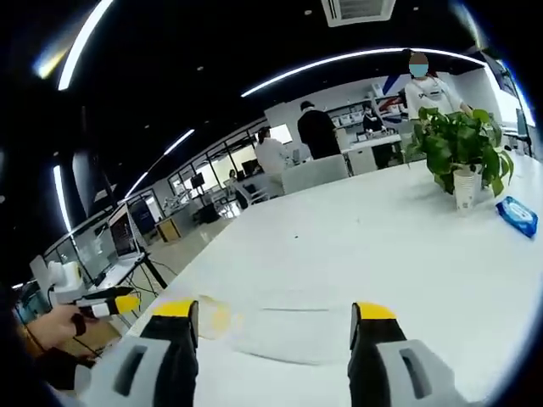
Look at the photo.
Input: Which has the larger distance to the camera, point (404, 221) or point (180, 192)?
(1) point (180, 192)
(2) point (404, 221)
Output: 1
Input: Which has the larger distance to the camera, point (216, 329) or point (237, 132)?
(1) point (237, 132)
(2) point (216, 329)
Output: 1
Input: Which has the larger distance to the camera, point (212, 186) or point (192, 126)?
(1) point (212, 186)
(2) point (192, 126)
Output: 1
